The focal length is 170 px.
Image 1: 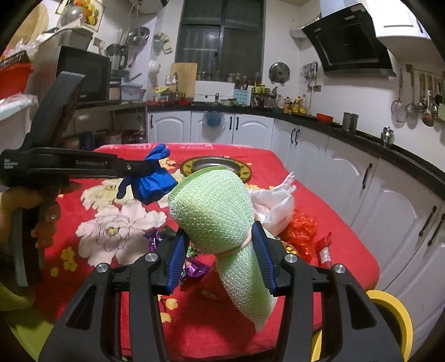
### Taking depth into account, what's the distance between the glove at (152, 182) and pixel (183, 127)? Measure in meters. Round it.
1.47

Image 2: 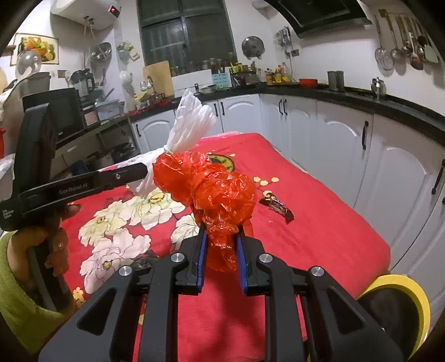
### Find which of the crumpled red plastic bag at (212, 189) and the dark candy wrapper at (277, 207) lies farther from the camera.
dark candy wrapper

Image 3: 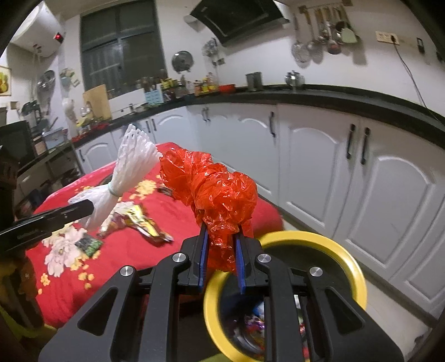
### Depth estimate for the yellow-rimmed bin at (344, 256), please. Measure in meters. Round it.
0.23

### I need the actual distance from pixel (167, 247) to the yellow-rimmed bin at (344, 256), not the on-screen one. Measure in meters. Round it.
0.32

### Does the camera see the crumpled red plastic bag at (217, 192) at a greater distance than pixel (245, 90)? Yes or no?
No

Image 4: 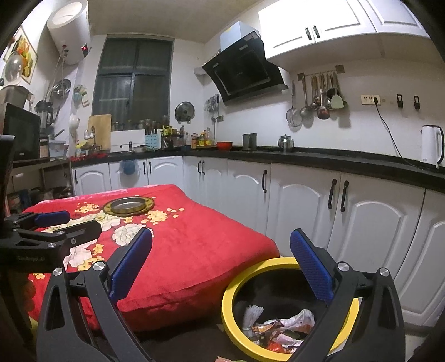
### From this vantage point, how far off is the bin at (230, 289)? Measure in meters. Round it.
0.28

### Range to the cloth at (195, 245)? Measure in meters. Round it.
0.35

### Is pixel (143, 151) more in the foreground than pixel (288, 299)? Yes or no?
No

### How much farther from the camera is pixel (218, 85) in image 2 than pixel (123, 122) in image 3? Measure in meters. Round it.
0.44

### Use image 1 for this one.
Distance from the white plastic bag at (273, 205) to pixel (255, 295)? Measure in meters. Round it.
0.14

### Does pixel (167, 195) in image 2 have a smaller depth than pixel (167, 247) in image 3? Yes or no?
No

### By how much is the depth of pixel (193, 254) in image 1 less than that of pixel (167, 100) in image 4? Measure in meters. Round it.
1.98

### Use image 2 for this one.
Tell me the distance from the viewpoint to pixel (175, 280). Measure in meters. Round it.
0.07

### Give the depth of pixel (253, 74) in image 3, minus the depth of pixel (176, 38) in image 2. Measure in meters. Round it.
-0.47

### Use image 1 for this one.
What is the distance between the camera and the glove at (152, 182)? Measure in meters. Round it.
0.18

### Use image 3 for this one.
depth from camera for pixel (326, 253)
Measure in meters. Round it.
0.26

